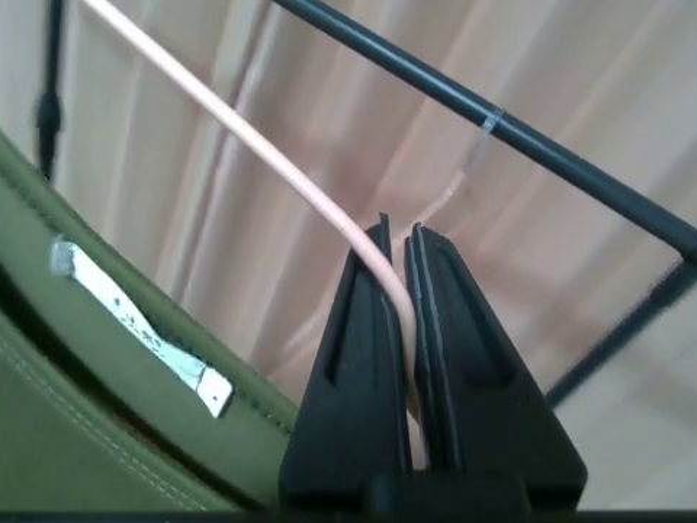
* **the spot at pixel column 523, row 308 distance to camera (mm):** 743
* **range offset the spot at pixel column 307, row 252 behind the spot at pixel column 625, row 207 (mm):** 494
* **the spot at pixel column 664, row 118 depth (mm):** 549
